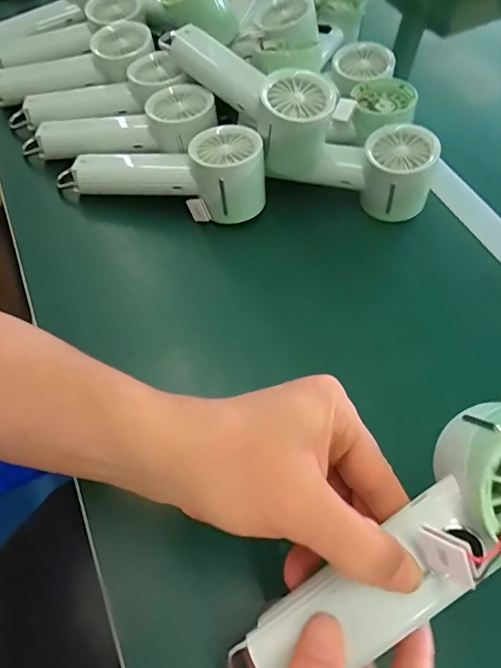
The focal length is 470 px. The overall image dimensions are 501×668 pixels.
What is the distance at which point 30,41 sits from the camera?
1.753 ft

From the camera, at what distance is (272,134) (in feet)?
1.27

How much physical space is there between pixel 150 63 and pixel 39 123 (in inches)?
4.91

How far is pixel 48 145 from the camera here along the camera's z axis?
1.493 ft

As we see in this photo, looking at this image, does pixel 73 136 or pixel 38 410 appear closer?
pixel 38 410

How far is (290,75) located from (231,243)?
0.487 ft

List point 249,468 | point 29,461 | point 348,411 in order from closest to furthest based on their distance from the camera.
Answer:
point 249,468 < point 348,411 < point 29,461

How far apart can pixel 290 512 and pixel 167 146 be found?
0.35 meters

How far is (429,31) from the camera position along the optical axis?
1.01 meters

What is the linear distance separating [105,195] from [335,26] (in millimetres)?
359

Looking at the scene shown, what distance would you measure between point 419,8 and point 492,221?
808mm

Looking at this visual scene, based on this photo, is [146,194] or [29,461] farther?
[146,194]

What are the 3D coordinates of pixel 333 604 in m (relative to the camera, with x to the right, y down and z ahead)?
(0.036, 0.117, 0.203)

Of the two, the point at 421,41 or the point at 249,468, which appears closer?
the point at 249,468

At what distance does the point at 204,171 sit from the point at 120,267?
0.417ft

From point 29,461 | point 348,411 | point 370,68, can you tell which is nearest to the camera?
point 348,411

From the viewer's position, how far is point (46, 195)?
0.46 meters

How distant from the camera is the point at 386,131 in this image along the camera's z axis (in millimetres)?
421

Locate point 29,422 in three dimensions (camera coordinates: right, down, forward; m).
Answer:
(-0.113, 0.046, 0.239)

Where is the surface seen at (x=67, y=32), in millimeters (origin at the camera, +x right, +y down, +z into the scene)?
(-208, -343, 531)

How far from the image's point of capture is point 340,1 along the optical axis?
0.59m

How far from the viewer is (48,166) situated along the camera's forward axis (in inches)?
18.15

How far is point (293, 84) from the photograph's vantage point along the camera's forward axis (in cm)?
38.8
